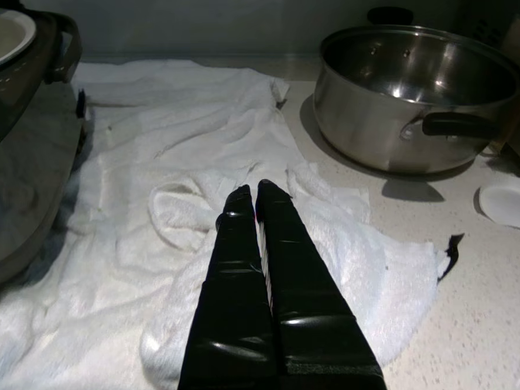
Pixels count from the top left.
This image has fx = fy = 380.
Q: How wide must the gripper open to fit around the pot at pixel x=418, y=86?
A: 21.3 cm
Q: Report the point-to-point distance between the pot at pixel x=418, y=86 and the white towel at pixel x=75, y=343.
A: 57.6 cm
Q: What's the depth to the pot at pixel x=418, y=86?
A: 57.1 cm
